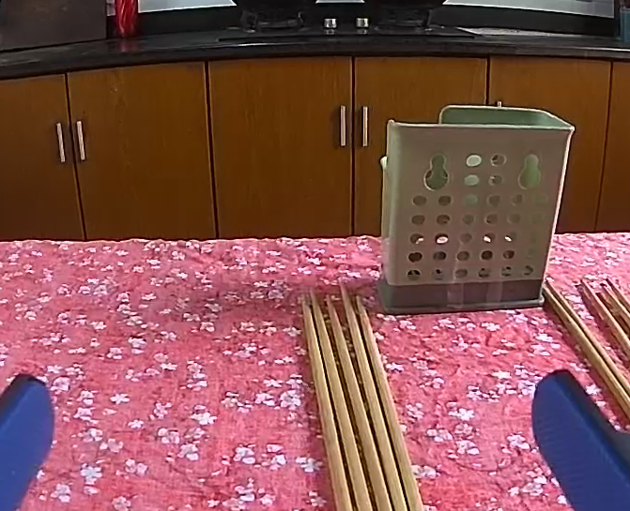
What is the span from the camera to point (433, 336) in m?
0.408

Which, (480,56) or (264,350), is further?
(480,56)

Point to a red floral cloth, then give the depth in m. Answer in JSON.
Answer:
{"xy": [159, 359], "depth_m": 0.379}

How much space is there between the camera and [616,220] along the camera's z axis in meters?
1.741

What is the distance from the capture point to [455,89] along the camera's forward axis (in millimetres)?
1522

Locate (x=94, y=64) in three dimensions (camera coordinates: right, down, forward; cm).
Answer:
(-58.7, -50.5, 139.8)

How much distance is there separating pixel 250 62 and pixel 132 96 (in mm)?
327

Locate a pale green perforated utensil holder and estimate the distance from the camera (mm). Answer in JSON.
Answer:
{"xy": [473, 209], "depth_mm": 404}

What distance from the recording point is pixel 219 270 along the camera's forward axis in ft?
1.653

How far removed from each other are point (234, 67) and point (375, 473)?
1333 millimetres

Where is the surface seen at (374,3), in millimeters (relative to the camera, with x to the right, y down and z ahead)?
(187, -774, 1654)

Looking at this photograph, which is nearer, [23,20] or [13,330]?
[13,330]

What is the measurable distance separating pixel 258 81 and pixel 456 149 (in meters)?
1.175

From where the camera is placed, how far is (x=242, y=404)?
1.108 feet

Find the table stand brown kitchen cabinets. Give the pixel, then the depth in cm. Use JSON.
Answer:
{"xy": [281, 143], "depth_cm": 154.0}

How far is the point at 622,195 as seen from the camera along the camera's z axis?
67.05 inches

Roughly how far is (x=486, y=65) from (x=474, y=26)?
2.031ft

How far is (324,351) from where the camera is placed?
1.263 ft

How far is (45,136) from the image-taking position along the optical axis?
1457 millimetres

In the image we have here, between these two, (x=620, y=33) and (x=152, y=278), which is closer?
(x=152, y=278)
